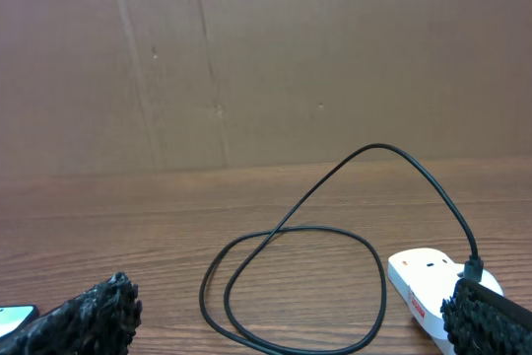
distance from fingertips to the phone near [8, 319] (cm): 38.3
